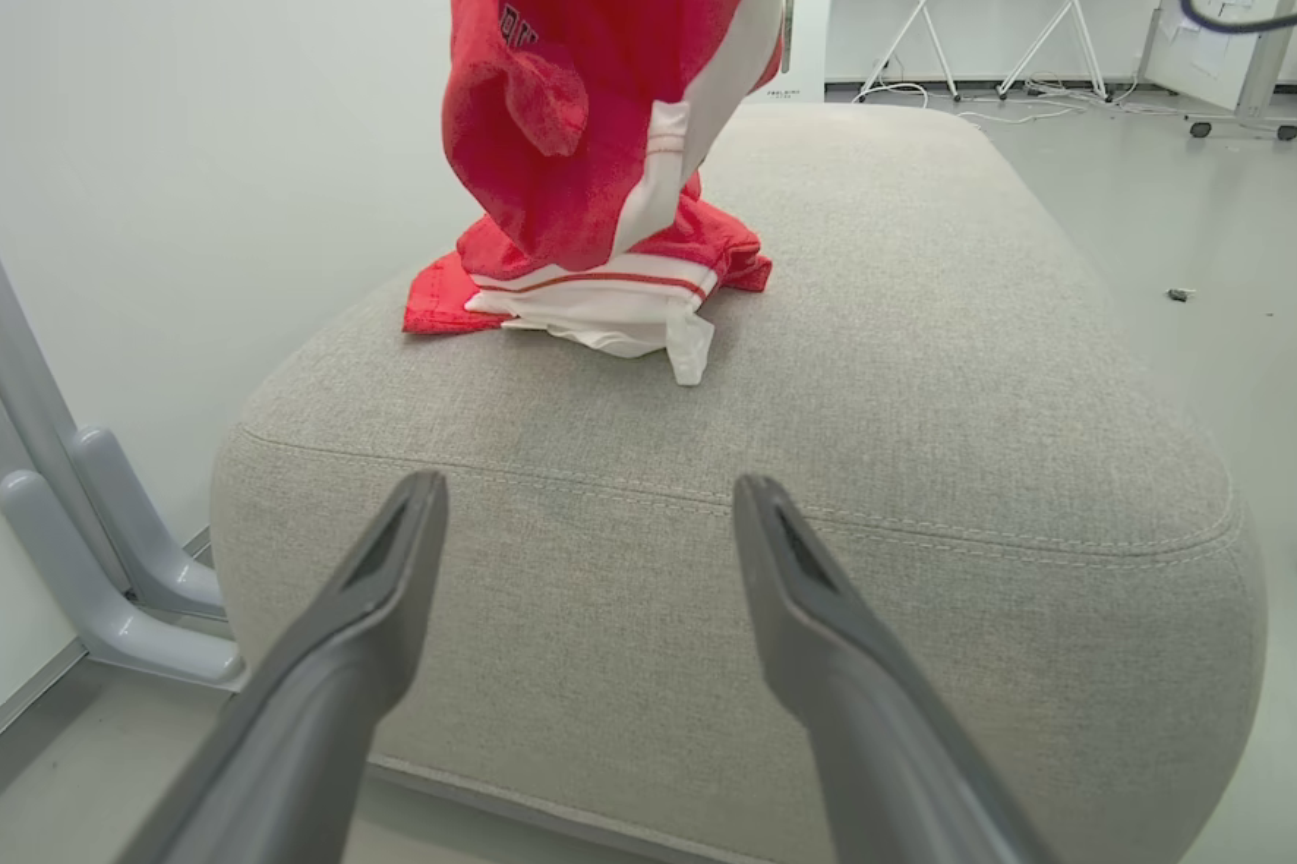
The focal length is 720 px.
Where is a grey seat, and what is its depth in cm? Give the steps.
Position in the image: (804, 438)
Edge pixels: (220, 452), (1255, 535)
Size in the image = √((1255 − 220)² + (535 − 452)²) = 1038 px
Physical size ≈ 49.0 cm
Depth = focal length × physical size ÷ size in the image = 720 × 49.0 ÷ 1038 = 34.0 cm
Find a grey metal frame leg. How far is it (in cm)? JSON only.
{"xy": [84, 570], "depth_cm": 58.3}
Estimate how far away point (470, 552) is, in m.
0.341
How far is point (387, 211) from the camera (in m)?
0.951
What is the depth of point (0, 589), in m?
0.537
